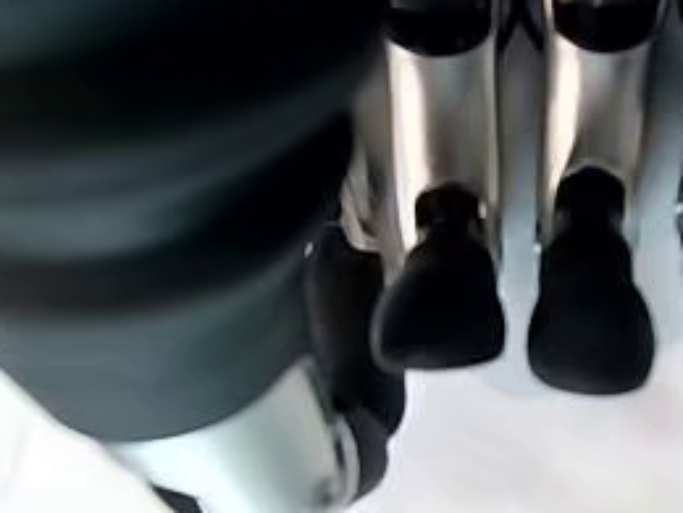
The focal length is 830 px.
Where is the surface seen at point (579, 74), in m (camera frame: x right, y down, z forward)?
(0.032, -0.025, 0.112)

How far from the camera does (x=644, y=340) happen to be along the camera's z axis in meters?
0.106

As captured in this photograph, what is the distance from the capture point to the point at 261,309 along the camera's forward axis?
0.239ft

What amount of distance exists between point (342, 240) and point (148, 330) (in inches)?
1.84

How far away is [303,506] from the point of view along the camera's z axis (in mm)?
98

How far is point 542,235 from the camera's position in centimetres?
12.1

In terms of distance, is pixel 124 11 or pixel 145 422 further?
pixel 145 422

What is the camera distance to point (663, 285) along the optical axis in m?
0.142

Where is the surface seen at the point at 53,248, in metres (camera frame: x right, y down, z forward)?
(-0.022, 0.000, 0.068)

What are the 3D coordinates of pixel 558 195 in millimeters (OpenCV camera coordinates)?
(32, -9, 120)

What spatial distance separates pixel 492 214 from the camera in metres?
0.118

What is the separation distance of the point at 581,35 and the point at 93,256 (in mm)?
71

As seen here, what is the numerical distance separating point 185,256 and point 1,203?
0.014 metres

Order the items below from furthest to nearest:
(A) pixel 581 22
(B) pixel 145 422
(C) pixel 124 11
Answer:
(A) pixel 581 22, (B) pixel 145 422, (C) pixel 124 11

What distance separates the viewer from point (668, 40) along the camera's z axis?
0.367ft

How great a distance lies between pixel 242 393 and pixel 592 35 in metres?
0.067

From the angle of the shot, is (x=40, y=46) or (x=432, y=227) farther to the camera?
(x=432, y=227)

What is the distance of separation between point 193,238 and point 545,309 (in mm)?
58

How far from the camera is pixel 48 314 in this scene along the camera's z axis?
0.071 meters

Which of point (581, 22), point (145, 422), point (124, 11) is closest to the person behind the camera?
point (124, 11)

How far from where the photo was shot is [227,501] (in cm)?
9.2

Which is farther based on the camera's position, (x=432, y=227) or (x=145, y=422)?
(x=432, y=227)
